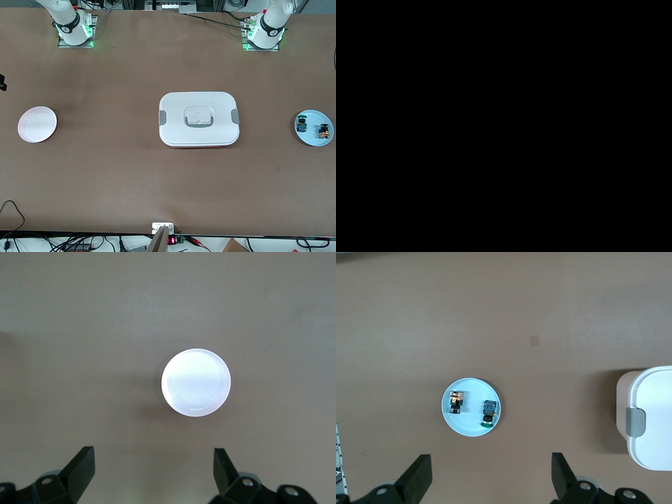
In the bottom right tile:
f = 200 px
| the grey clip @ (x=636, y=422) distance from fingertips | 16 inches |
